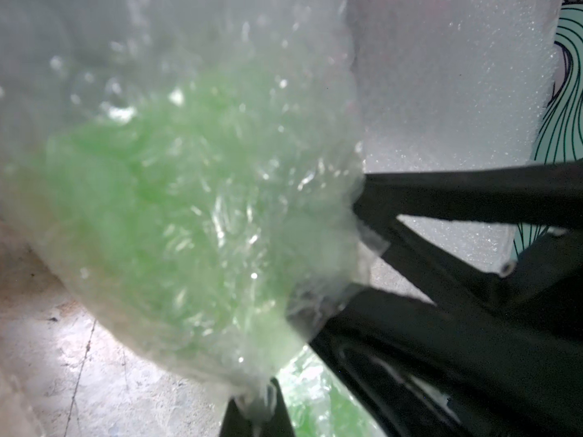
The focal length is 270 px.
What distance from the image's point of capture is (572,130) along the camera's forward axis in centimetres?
54.3

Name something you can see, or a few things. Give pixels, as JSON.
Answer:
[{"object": "wrapped green glass", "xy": [170, 202]}]

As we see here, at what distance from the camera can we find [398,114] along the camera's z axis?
236mm

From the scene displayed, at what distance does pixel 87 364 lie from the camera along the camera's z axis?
0.11 metres

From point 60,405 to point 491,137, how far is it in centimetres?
46.5

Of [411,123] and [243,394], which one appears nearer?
[243,394]

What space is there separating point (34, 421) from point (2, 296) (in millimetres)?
55

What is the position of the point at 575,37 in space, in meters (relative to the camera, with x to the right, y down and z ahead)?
(0.447, -0.270, 0.526)

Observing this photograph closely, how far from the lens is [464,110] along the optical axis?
31.4 cm

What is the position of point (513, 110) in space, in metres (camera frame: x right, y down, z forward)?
(0.286, -0.131, 0.414)

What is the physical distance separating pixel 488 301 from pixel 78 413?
17.5 centimetres

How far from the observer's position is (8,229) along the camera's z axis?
0.281 feet

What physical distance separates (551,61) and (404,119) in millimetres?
414

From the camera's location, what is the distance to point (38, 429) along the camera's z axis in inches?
3.91

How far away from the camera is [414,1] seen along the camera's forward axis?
0.23 meters

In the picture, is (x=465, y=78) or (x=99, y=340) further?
(x=465, y=78)

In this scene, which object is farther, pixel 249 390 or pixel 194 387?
pixel 194 387

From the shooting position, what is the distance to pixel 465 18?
283 millimetres
